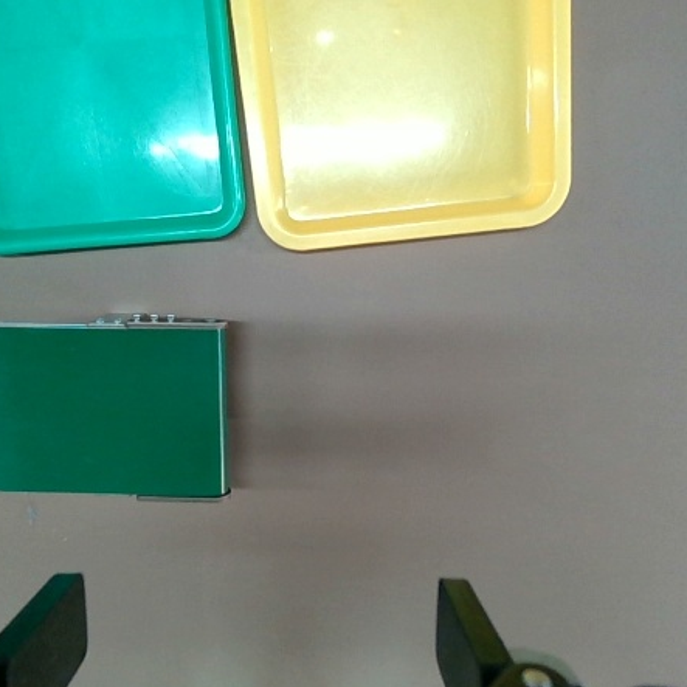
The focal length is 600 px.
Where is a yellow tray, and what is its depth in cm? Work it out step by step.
Pixel: (403, 109)
Endpoints: (248, 125), (571, 125)
Apparent size = 571 - 248 = 323 px
Actual size ≈ 26.8 cm
Distance = focal length × actual size / apparent size = 600 × 26.8 / 323 = 49.8 cm
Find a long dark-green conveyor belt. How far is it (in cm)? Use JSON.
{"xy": [8, 403], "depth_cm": 51.5}
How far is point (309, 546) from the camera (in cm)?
61.6
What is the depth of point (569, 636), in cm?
63.4
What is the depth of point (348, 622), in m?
0.637
